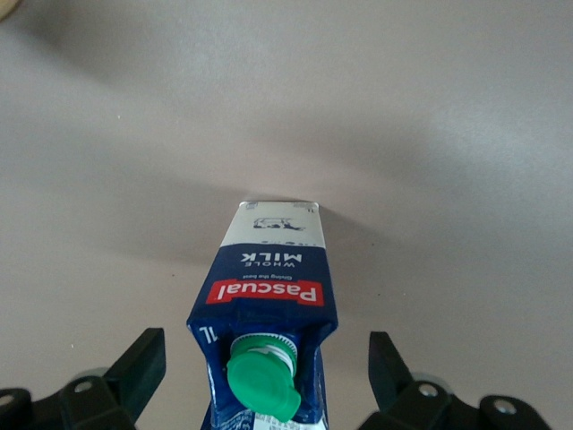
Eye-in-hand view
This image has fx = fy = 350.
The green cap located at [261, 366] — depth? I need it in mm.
139 millimetres
